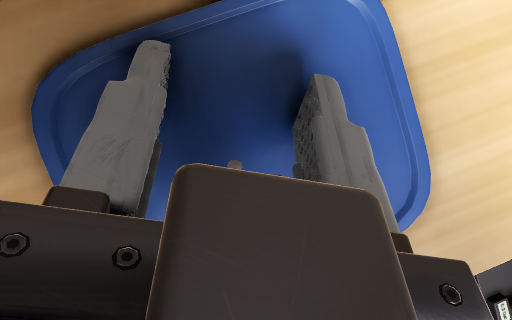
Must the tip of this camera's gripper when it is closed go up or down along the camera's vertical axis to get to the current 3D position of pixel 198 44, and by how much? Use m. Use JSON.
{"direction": "up", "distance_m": 0.019}

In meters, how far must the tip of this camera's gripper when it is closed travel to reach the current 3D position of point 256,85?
0.014

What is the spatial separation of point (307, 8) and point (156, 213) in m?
0.106

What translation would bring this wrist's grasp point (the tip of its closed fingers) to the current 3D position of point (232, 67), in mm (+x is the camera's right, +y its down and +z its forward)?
(-2, -11, 9)

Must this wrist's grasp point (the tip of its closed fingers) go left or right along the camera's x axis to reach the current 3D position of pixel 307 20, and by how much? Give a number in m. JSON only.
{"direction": "right", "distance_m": 0.029}

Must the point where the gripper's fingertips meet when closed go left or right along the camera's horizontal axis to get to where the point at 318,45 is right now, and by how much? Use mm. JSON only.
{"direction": "right", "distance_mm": 34}

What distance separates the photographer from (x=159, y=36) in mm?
158

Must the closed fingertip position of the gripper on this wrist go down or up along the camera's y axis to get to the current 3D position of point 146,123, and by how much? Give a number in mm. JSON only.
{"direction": "down", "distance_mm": 18}

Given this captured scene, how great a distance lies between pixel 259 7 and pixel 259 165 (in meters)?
0.065

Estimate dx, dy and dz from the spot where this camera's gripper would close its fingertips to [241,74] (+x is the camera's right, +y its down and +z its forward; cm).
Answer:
(0.2, -0.8, 1.0)

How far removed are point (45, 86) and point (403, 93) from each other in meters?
0.147

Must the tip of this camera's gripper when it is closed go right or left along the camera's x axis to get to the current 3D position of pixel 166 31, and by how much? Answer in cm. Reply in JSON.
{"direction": "left", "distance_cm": 2.8}

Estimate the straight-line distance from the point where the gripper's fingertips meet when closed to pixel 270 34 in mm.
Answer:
30

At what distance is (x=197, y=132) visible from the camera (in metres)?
0.166

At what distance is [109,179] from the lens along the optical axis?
0.090 m

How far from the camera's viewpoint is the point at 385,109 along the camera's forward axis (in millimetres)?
177

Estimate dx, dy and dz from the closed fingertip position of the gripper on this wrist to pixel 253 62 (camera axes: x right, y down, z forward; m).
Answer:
(0.007, -0.013, 0.010)

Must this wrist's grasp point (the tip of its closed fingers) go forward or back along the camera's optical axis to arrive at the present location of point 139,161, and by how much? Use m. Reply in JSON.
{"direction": "back", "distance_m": 0.058}

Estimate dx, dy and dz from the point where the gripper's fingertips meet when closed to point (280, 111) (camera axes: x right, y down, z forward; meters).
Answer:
(0.018, 0.007, 0.014)

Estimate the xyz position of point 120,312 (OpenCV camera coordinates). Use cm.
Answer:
(-2.0, 2.3, 6.0)
